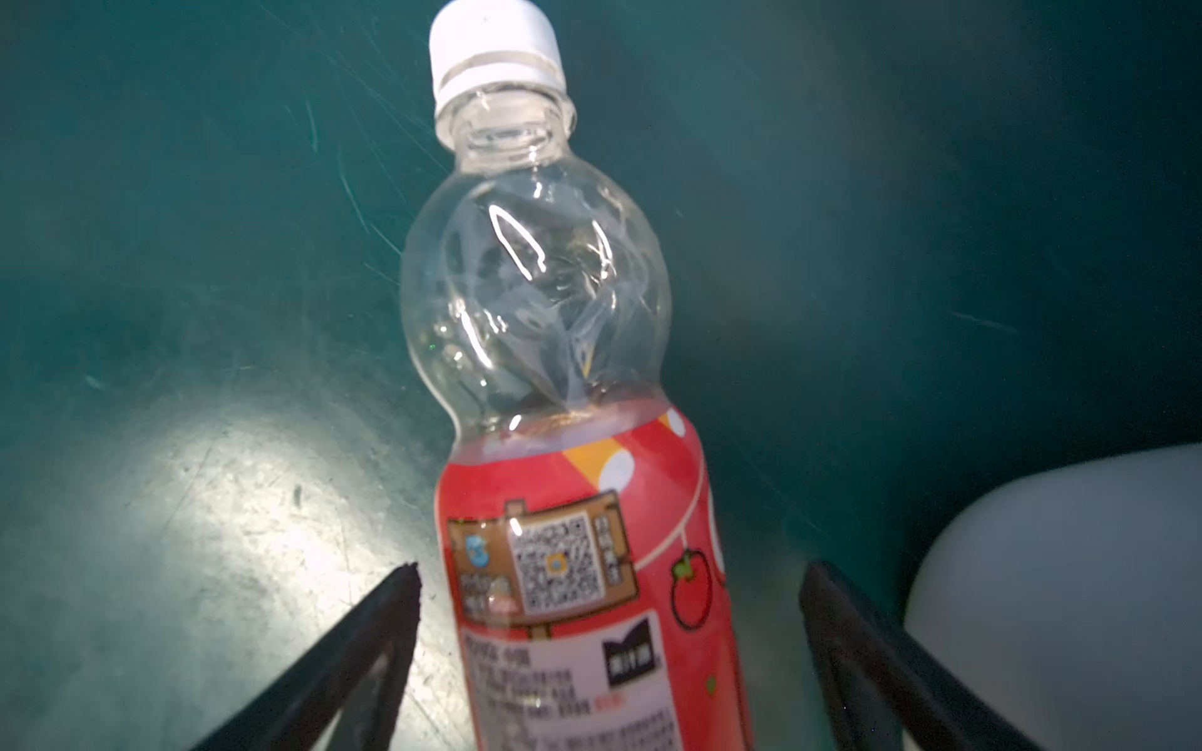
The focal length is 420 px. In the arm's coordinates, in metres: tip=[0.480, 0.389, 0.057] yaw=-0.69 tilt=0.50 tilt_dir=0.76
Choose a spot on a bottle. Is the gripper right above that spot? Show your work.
Bottle: pixel (571, 494)
Where the gripper would land: (600, 584)
Gap right in the image: about -0.006 m
Gap up in the image: about 0.026 m
Image right, in the arm's axes = (cos(yaw), sin(yaw)) = (cos(-0.69), sin(-0.69)) = (0.771, -0.637)
Image up, in the arm's axes = (-sin(yaw), cos(yaw)) = (0.637, 0.771)
Move = gap right * image right + gap up * image up = -0.006 * (0.771, -0.637) + 0.026 * (0.637, 0.771) = (0.012, 0.024) m
Goal = tip + move = (0.480, 0.389) + (0.012, 0.024) = (0.492, 0.413) m
Distance to move = sqrt(0.012^2 + 0.024^2) = 0.027 m
Lined up (within 0.02 m)? 0.027 >= 0.02, so no
